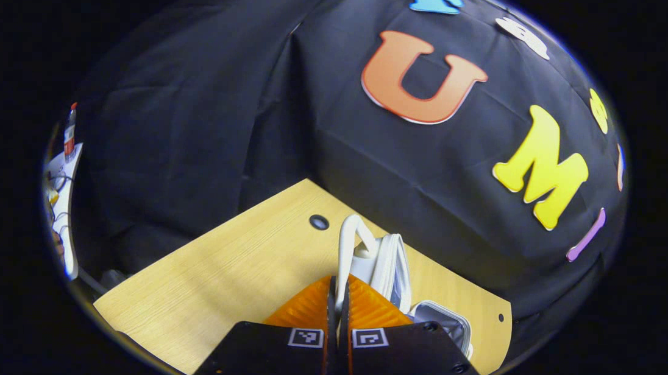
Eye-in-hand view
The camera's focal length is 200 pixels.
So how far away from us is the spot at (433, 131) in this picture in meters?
0.455 m
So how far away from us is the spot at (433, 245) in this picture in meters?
0.550 m
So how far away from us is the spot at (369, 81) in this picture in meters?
0.475 m
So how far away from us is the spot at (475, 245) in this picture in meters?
0.484 m
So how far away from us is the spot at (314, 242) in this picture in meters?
0.433 m
